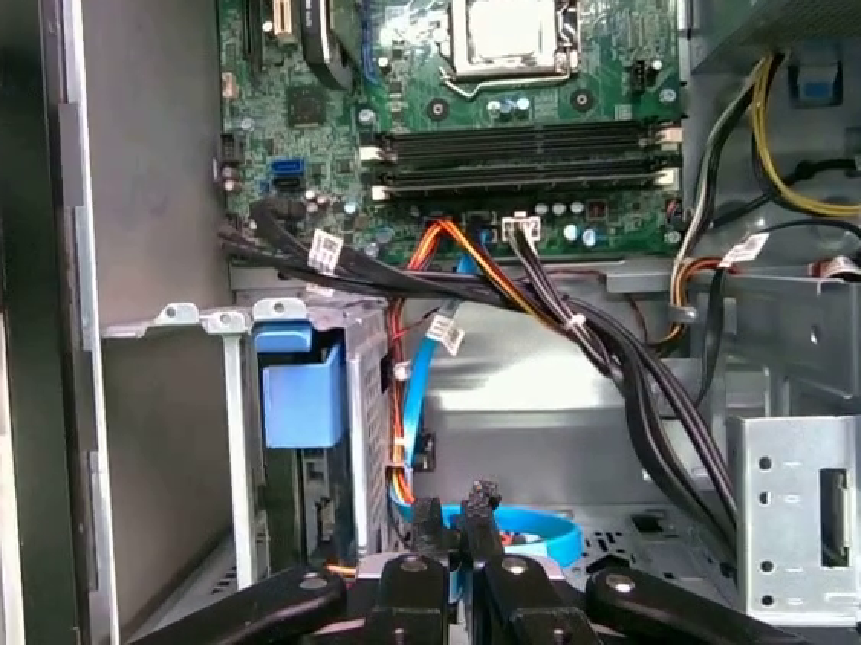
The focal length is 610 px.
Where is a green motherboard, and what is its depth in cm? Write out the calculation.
Pixel: (485, 83)
Opposite edges: (222, 87), (679, 87)
Size in the image = 679 - 222 = 457 px
True size ≈ 24.2 cm
Depth = focal length × true size / size in the image = 610 × 24.2 / 457 = 32.3 cm
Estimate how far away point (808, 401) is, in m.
0.200
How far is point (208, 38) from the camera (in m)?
0.326
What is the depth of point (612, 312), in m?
0.328
